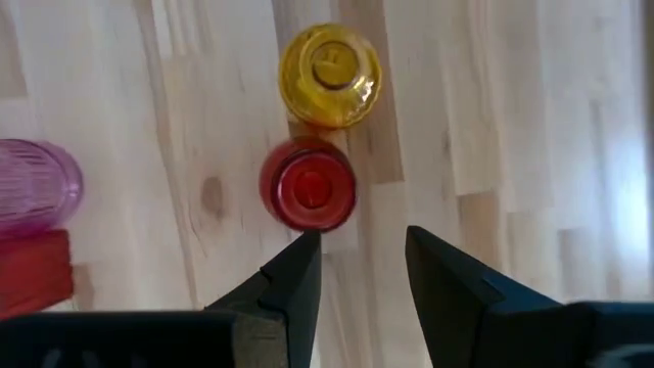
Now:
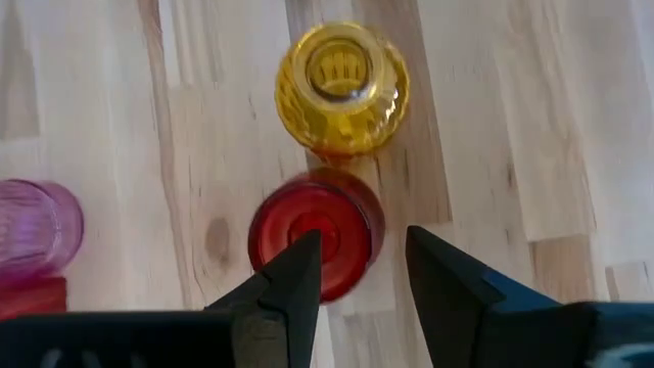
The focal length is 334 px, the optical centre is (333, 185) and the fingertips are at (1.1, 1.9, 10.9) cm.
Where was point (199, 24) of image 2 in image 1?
[189, 0]
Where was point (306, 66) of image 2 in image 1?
[309, 60]
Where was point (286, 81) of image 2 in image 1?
[292, 69]
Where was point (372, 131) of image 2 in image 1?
[354, 111]
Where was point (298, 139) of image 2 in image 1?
[295, 114]
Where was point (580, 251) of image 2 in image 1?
[492, 203]
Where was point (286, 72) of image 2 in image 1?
[292, 63]
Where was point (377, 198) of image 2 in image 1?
[347, 161]
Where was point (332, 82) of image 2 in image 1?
[327, 73]
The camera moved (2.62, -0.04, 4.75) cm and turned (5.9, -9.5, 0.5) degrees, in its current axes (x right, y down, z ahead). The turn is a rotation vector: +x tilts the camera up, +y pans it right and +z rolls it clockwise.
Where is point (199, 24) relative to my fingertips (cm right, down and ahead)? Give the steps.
Same point in image 1: (189, 0)
Lens distortion: small
With the camera's turn undone = (189, 0) rotated by (-5.9, 9.5, -0.5) degrees = (255, 52)
Disparity in x = 255 - 199 = 56 px
Pixels from centre = 255 - 333 = -78 px
Depth = (focal length · move right - pixels from centre · move ahead) / disparity = (334 · 2.62 - (-78) · 4.75) / 56 = (875.08 - (-370.5)) / 56 = 1245.58 / 56 = 22.2 cm
Right of the camera ≈ -9.0 cm
Down from the camera ≈ -10.8 cm
Offset = (right, down, depth) - fingertips = (-9.0, -10.8, 22.2) - (1.1, 1.9, 10.9) = (-10.1, -12.7, 11.3) cm
Would the fingertips close on that exact spot? no
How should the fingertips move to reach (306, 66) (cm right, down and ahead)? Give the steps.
Same point in image 1: (309, 60)
Lens distortion: small
With the camera's turn undone = (309, 60) rotated by (-5.9, 9.5, -0.5) degrees = (364, 98)
Disparity in x = 364 - 306 = 58 px
Pixels from centre = 364 - 333 = 31 px
Depth = (focal length · move right - pixels from centre · move ahead) / disparity = (334 · 2.62 - 31 · 4.75) / 58 = (875.08 - 147.25) / 58 = 727.83 / 58 = 12.5 cm
Right of the camera = (x - centre x) · depth / focal length = (306 - 333) · 12.5 / 334 = -1.0 cm
Down from the camera = (y - centre y) · depth / focal length = (66 - 185) · 12.5 / 334 = -4.5 cm
Offset = (right, down, depth) - fingertips = (-1.0, -4.5, 12.5) - (1.1, 1.9, 10.9) = (-2.1, -6.4, 1.6) cm
Would the fingertips close on that exact spot? no
